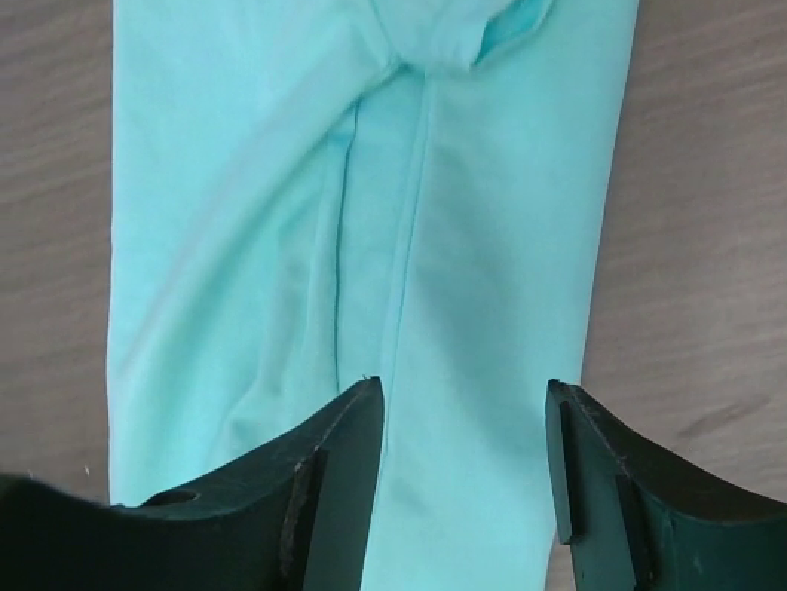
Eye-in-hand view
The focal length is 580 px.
Tell me the gap between the fingertips and the teal cloth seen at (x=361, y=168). Measure in centimeters. Answer in a sentence. The gap between the jaw tips and the teal cloth is about 13.7 centimetres.
